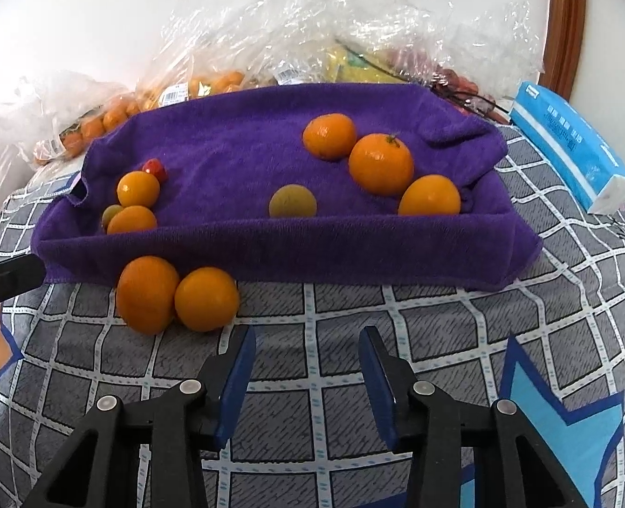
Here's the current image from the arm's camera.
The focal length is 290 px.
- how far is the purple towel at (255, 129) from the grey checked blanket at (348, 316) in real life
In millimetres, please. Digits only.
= 211
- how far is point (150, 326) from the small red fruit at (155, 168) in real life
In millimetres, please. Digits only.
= 143
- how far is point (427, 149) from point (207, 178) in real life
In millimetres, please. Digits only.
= 186
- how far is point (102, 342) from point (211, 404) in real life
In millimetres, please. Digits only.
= 118
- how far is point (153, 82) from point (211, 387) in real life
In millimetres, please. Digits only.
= 422
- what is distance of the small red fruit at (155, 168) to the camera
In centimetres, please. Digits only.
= 21
